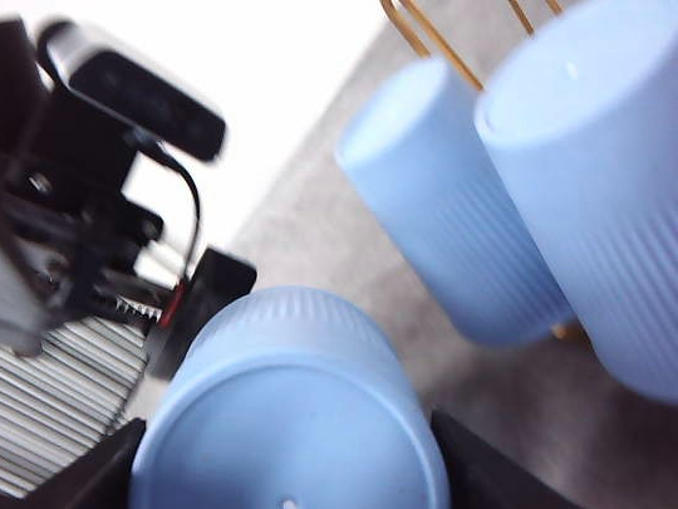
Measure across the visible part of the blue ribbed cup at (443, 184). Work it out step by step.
True size ~ 13.0 cm
Edge pixels: (380, 89), (544, 334)
Size in pixels = sqrt((544 - 380)**2 + (334 - 89)**2) = 295 px
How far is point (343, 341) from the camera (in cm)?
11.0
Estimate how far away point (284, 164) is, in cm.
86.8
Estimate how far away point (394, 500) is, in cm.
10.0
